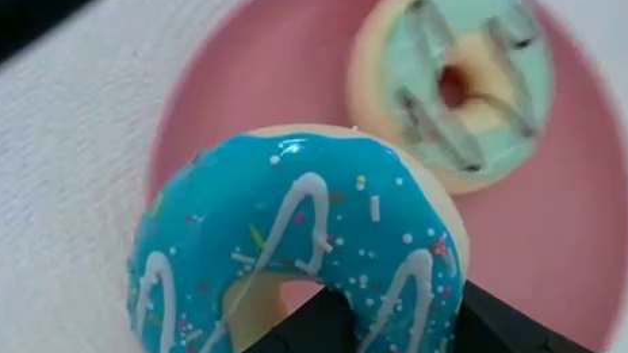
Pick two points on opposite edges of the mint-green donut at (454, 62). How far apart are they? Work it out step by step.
Physical span ≈ 7.7 cm
Edges: (371, 13), (541, 132)
Span in pixels = √((541 - 371)² + (132 - 13)²) = 208 px
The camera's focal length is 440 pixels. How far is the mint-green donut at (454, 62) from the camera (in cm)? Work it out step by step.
Depth = focal length × physical span / span in pixels = 440 × 7.7 / 208 = 16.3 cm
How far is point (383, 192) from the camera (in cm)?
8.1
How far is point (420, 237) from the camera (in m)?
0.082
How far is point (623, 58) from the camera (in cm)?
23.4
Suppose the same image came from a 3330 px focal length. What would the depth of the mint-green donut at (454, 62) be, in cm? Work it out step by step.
Depth = focal length × physical span / span in pixels = 3330 × 7.7 / 208 = 123.3 cm
